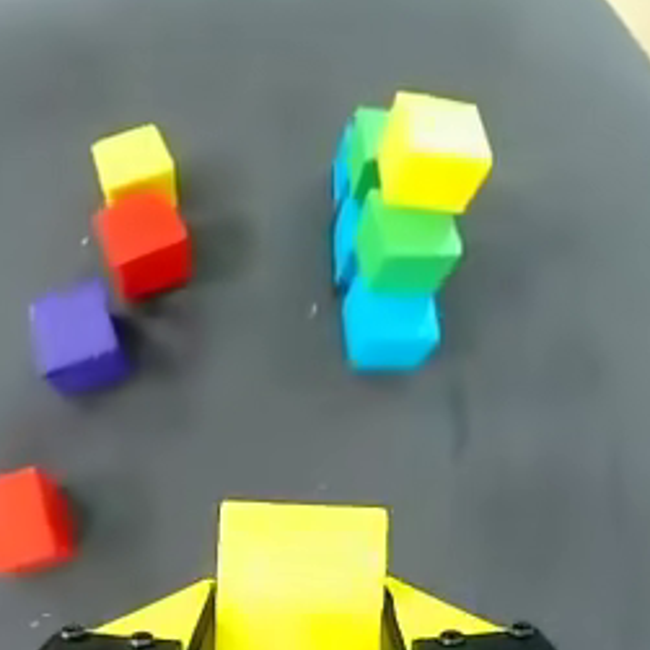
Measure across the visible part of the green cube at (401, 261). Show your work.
Physical size: about 3.3 cm
Endpoints: (391, 294), (419, 210)
Apparent size = sqrt((419 - 391)^2 + (294 - 210)^2) = 89 px
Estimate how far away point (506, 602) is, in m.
0.205
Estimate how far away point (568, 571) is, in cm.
21.4
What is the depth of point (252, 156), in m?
0.260
